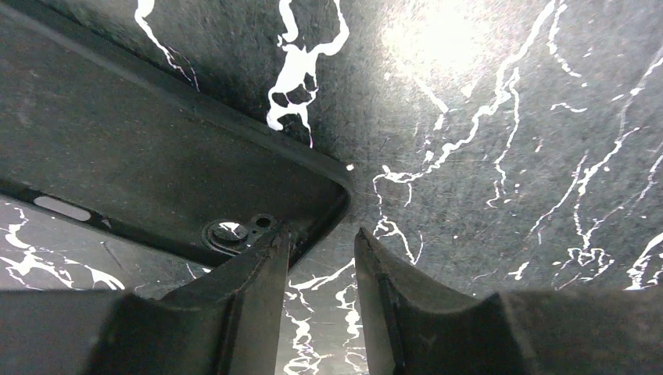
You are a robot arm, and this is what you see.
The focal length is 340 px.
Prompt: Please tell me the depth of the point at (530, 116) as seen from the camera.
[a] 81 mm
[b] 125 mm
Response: [b] 125 mm

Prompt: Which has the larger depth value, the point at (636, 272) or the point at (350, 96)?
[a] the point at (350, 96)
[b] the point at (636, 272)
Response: [b] the point at (636, 272)

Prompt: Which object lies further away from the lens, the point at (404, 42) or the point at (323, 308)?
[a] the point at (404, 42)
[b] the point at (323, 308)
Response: [b] the point at (323, 308)

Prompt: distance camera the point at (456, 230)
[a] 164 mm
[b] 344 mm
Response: [a] 164 mm

